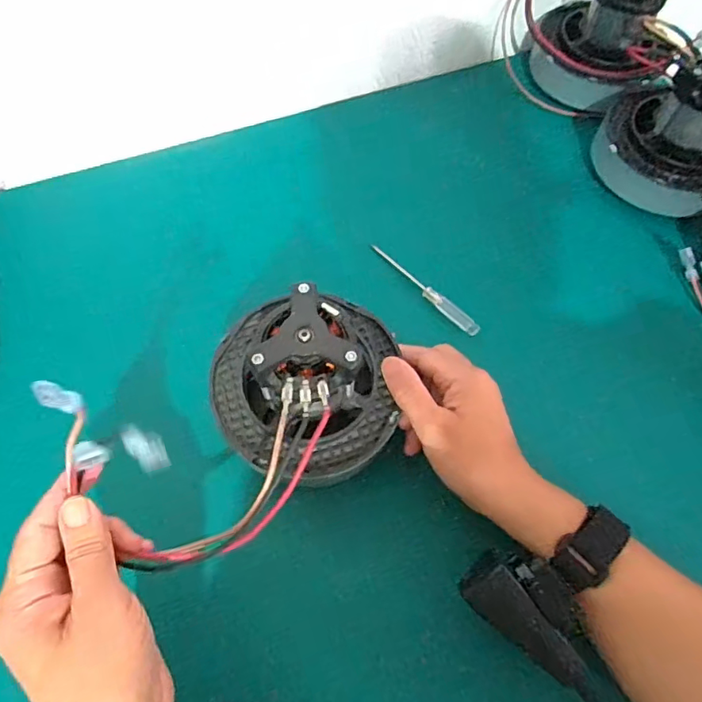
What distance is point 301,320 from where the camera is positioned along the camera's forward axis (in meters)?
0.293

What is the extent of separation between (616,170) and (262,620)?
0.455 meters

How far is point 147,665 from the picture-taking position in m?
0.238

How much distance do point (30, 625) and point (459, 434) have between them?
23.2 centimetres

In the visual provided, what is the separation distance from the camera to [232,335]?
1.183 feet

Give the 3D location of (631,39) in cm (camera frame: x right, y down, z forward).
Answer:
(26.4, -29.4, 48.5)

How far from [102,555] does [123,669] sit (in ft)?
0.167

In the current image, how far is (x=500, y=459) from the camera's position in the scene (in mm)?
313

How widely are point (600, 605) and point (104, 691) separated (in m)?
0.255

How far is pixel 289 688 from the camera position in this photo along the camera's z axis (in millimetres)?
314

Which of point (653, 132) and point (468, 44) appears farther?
point (468, 44)

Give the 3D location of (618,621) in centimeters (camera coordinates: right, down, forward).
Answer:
(14.8, 14.8, 29.4)

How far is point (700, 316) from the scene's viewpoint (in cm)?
42.8

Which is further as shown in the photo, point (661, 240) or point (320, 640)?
point (661, 240)

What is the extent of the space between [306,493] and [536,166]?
0.370 meters

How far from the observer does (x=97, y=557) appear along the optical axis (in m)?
0.252

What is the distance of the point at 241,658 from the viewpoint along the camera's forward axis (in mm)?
318

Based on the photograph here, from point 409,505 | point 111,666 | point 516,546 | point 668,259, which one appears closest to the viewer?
point 111,666

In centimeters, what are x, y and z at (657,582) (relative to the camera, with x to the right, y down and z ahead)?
(16.6, 12.5, 28.8)

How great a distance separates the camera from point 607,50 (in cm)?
48.5

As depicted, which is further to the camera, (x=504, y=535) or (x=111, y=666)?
(x=504, y=535)

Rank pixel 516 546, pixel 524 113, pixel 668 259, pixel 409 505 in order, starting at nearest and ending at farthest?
pixel 516 546 → pixel 409 505 → pixel 668 259 → pixel 524 113

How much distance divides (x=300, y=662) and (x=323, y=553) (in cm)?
6.2
